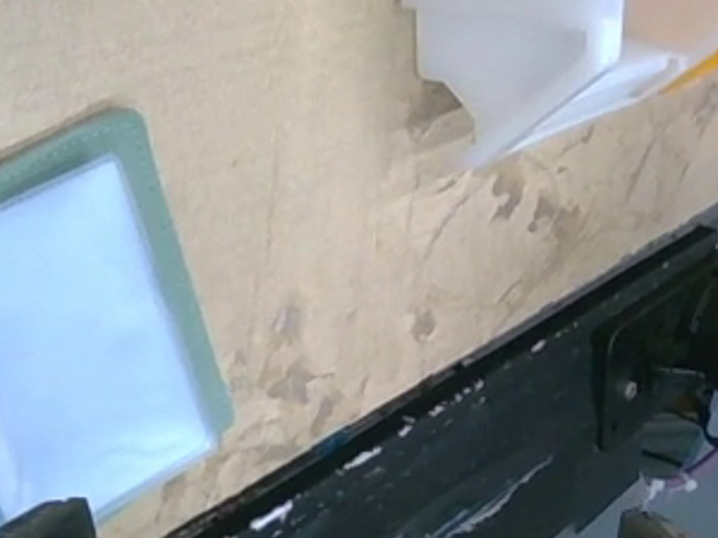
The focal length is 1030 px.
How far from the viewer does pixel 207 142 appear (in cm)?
29.4

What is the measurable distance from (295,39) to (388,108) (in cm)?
4.9

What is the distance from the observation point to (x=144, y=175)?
0.275m

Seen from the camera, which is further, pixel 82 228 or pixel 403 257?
pixel 403 257

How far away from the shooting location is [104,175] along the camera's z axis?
26.3 centimetres

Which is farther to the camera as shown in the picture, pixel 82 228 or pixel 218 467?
pixel 218 467

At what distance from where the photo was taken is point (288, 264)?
0.330 meters

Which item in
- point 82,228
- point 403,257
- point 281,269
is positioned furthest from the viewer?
point 403,257

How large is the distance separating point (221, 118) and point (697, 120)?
0.310 meters

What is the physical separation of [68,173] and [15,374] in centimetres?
5.1

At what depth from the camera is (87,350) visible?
267 millimetres

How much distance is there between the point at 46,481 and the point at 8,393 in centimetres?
2.8

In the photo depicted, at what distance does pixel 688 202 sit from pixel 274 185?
0.296m

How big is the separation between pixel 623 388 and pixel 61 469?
31.8cm

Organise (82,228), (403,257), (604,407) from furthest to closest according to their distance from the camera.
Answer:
(604,407), (403,257), (82,228)

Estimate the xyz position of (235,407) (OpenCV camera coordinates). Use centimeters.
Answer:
(-3.9, 4.5, 33.0)

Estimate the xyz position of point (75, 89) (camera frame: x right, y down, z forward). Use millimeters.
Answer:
(-69, -44, 261)

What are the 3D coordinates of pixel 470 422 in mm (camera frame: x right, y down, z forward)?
(47, 64, 427)

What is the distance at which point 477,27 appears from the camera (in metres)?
0.322

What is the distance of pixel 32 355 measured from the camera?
25.6 centimetres

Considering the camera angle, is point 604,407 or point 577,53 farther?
point 604,407

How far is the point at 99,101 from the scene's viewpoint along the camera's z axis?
267 millimetres

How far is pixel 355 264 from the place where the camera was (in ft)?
1.162
